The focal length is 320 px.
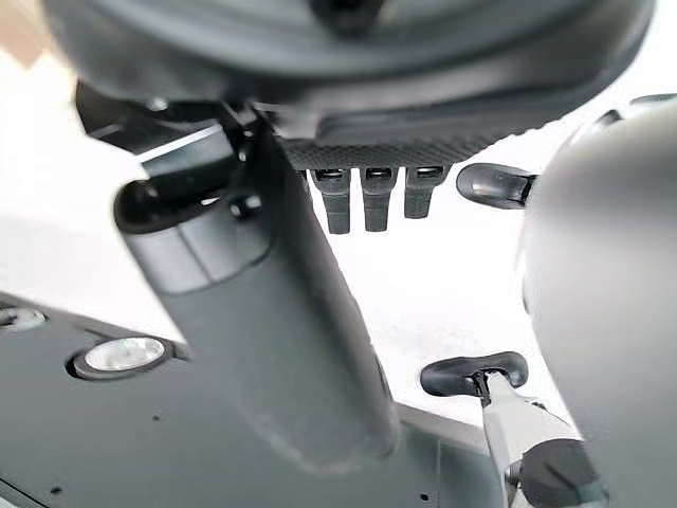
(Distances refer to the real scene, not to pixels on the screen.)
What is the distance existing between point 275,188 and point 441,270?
1.905 ft

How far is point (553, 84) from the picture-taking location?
6.0 cm

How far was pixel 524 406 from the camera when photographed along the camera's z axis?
0.483 meters

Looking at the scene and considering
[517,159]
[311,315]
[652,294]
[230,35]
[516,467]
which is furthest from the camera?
[517,159]

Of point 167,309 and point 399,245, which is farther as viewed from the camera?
point 399,245

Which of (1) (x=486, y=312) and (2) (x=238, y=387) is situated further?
(1) (x=486, y=312)

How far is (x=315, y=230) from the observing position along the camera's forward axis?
7.3cm

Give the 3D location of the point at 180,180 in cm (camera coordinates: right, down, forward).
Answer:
(-3.0, -1.6, 6.1)

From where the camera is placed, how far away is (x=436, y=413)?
0.648 meters

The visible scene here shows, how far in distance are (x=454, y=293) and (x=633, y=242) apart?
0.506 meters

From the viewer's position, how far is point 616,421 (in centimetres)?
11.6

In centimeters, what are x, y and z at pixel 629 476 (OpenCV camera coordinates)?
(9.9, 7.2, 10.5)

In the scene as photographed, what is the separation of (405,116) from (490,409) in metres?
0.544

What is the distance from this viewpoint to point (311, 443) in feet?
0.279

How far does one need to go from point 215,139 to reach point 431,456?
61.7 centimetres

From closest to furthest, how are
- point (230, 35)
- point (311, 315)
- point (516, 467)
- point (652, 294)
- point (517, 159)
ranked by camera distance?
1. point (230, 35)
2. point (311, 315)
3. point (652, 294)
4. point (516, 467)
5. point (517, 159)

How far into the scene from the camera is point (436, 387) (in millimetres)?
618

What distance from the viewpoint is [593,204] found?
0.429ft

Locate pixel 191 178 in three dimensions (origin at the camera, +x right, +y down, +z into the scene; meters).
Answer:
(-0.027, -0.016, 0.061)

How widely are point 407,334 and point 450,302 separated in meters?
0.107

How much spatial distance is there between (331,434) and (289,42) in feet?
0.289

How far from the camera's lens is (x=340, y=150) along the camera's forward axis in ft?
0.300
